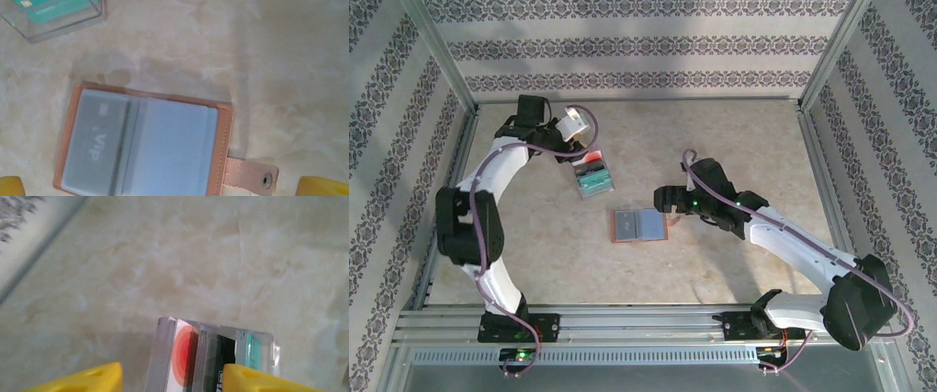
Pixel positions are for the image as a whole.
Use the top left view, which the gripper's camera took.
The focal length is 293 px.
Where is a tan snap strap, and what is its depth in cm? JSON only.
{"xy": [251, 175], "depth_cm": 21.2}
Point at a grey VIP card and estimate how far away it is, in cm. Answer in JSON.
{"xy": [95, 141], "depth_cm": 26.9}
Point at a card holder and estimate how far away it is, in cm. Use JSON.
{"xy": [143, 159], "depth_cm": 24.7}
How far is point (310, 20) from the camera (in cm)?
22.8
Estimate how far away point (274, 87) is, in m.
0.23
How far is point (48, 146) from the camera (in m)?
0.30
